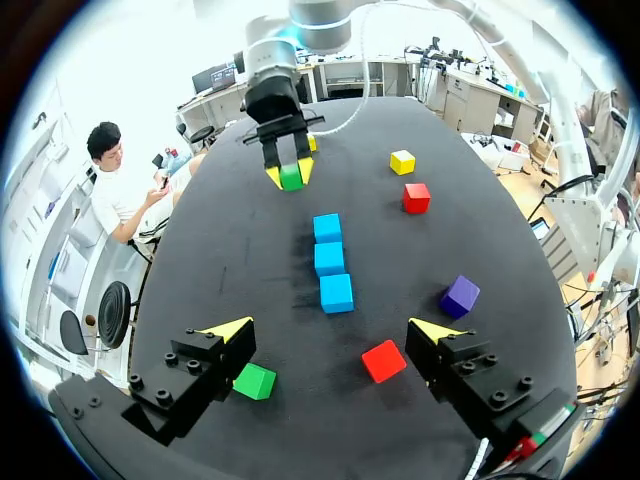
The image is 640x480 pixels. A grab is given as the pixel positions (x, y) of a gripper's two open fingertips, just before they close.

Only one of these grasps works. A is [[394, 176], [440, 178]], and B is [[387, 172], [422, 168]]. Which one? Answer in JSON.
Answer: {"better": "B", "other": "slips"}

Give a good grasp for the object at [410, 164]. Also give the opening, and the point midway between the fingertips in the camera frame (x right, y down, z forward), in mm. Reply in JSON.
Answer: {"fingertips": [[378, 164], [423, 167]], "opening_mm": 82, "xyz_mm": [125, -138, 334]}

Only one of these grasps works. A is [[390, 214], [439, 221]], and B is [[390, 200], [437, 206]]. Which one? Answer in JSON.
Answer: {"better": "B", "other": "slips"}

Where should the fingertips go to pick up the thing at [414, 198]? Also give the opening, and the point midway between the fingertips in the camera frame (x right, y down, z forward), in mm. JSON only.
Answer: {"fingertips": [[397, 203], [430, 202]], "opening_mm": 52, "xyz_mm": [122, -60, 281]}

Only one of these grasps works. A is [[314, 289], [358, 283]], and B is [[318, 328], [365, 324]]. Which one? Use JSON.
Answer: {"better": "A", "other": "misses"}

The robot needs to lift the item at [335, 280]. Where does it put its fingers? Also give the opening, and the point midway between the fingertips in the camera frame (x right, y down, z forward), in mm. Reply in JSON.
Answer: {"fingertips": [[313, 299], [362, 295]], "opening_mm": 52, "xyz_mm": [8, 56, 218]}

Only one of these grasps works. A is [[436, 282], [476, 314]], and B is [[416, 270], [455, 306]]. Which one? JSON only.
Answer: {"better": "A", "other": "finger_hits_object"}

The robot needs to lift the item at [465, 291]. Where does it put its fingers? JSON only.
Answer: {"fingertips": [[443, 267], [467, 335]]}

